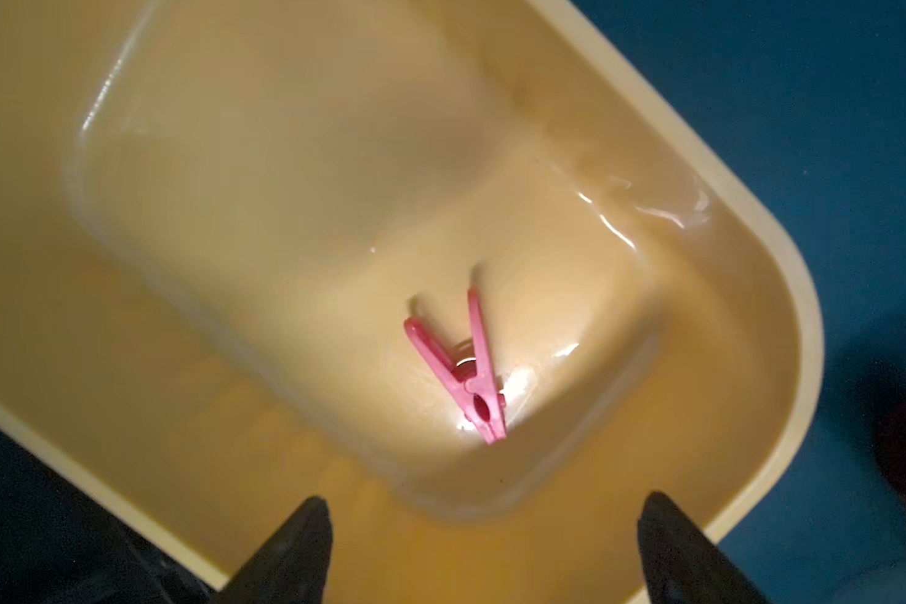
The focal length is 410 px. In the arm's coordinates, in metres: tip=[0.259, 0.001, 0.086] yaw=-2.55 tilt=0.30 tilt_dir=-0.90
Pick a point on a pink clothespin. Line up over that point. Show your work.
Pink clothespin: pixel (470, 374)
Spot straight below the gripper: (482, 392)
Offset right in the image ≈ -0.006 m
Offset up in the image ≈ 0.006 m
Image right, in the arm's axes = (cos(yaw), sin(yaw)) = (cos(-2.55), sin(-2.55)) = (-0.830, -0.558)
Image up, in the arm's axes = (-sin(yaw), cos(yaw)) = (0.558, -0.830)
Move = offset right × image right + offset up × image up = -0.006 × (-0.830, -0.558) + 0.006 × (0.558, -0.830) = (0.008, -0.002) m
Goal = tip + move = (0.259, 0.001) + (0.008, -0.002) = (0.267, -0.001) m
Length of the move = √(0.008² + (-0.002)²) = 0.008 m
Lined up to begin with (within 0.02 m)? 0.008 < 0.02, so yes
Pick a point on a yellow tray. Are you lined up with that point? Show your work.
Yellow tray: pixel (268, 164)
Spot straight below the gripper: (482, 392)
Offset right in the image ≈ -0.083 m
Offset up in the image ≈ 0.083 m
Image right, in the arm's axes = (cos(yaw), sin(yaw)) = (cos(-2.55), sin(-2.55)) = (-0.830, -0.558)
Image up, in the arm's axes = (-sin(yaw), cos(yaw)) = (0.558, -0.830)
Move = offset right × image right + offset up × image up = -0.083 × (-0.830, -0.558) + 0.083 × (0.558, -0.830) = (0.115, -0.023) m
Goal = tip + move = (0.259, 0.001) + (0.115, -0.023) = (0.374, -0.022) m
Length of the move = √(0.115² + (-0.023)²) = 0.117 m
Lined up (within 0.02 m)? 0.117 ≥ 0.02, so no
